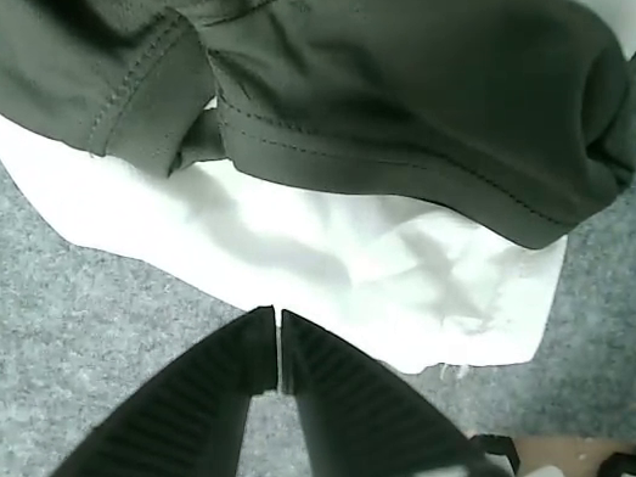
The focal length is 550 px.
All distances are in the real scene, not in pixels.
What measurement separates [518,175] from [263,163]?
72 millimetres

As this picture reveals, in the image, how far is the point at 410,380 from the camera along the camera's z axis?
21.1 centimetres

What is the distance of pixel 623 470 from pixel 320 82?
19.6 cm

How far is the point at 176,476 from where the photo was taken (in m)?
0.082

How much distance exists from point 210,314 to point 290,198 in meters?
0.072

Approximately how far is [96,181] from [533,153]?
0.376 ft

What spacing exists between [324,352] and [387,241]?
62 millimetres

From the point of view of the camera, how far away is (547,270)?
6.94 inches

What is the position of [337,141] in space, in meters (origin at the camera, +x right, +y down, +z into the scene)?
(0.005, -0.027, 0.154)

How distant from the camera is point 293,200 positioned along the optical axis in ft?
0.537

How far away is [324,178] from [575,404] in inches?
5.43

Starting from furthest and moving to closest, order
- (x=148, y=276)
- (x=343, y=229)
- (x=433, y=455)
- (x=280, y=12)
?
(x=148, y=276), (x=343, y=229), (x=280, y=12), (x=433, y=455)

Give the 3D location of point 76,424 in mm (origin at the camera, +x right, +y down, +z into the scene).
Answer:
(-102, 78, 231)

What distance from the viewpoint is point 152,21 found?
134 mm

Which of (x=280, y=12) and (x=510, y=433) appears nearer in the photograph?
(x=280, y=12)

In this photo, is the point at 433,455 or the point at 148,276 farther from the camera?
the point at 148,276

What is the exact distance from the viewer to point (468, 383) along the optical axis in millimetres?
210

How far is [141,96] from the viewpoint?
0.448 feet

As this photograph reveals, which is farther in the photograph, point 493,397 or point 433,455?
point 493,397

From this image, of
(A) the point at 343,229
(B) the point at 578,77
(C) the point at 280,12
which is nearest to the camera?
(B) the point at 578,77

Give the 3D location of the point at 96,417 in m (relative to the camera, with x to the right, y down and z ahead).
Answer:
(-0.093, 0.075, 0.230)

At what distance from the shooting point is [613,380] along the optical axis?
8.30 inches

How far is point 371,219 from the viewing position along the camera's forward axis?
0.168 metres
